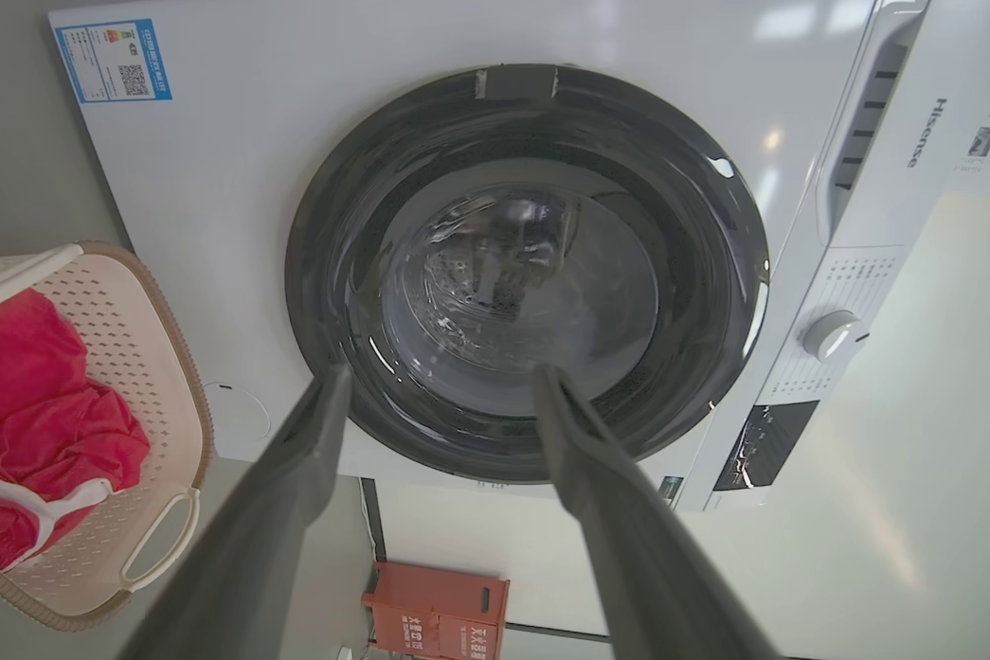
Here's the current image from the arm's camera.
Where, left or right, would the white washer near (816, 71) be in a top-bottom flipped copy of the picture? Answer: right
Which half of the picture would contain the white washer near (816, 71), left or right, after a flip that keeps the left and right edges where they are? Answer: right
